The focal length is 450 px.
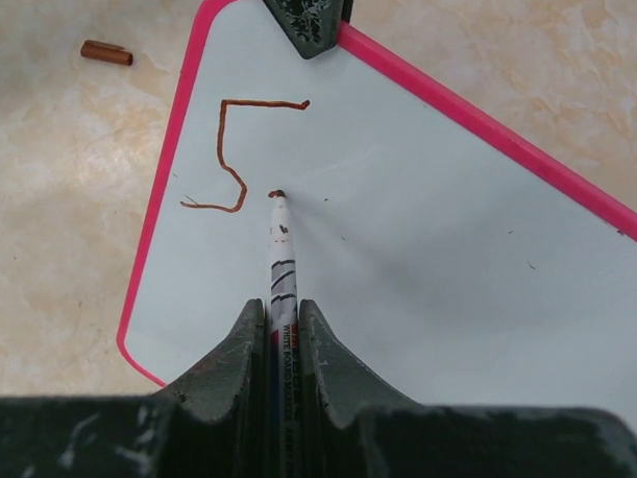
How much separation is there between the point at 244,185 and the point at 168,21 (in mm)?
274

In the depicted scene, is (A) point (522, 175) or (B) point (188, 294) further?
(B) point (188, 294)

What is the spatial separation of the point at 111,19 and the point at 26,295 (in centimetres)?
24.4

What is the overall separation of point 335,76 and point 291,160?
0.038 m

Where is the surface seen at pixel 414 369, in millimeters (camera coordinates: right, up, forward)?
(45, -62, 215)

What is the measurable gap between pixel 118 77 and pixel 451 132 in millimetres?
330

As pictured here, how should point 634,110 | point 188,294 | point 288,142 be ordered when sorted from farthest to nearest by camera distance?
point 634,110, point 188,294, point 288,142

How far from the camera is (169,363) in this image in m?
0.297

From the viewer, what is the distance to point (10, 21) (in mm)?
376

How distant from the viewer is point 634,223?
14.2 cm

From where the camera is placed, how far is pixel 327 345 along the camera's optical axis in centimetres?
9.9

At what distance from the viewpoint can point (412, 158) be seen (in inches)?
6.17

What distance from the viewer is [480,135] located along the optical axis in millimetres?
143

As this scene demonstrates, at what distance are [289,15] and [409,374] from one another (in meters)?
0.164

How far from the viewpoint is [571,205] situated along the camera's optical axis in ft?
0.478

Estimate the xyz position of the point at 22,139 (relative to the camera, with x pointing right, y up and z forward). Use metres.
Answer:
(-0.247, 0.083, 0.364)

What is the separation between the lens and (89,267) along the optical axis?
355 millimetres

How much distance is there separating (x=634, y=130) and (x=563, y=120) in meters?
0.064

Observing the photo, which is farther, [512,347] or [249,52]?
[512,347]

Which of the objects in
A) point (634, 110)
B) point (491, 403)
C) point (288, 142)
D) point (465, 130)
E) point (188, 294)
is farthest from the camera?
point (634, 110)

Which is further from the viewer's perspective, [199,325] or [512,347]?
[199,325]

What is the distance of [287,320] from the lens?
121 mm

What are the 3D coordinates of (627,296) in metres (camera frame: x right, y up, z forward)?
(0.106, -0.020, 0.157)
